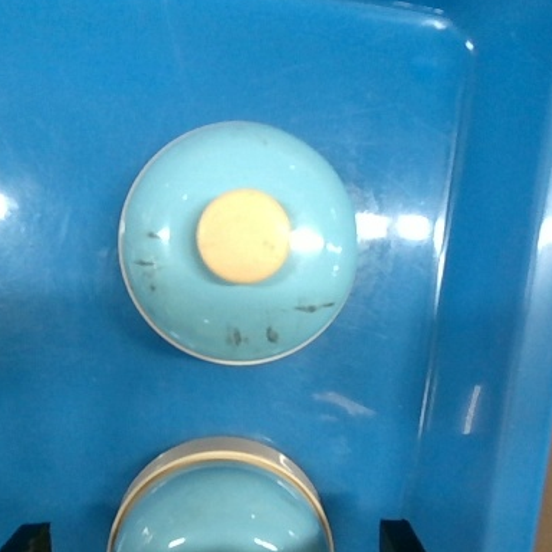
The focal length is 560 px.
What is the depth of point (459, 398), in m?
0.154
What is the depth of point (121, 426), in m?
0.164
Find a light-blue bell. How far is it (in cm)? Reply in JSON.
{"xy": [237, 262], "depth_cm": 11.7}
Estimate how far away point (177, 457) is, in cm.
15.5
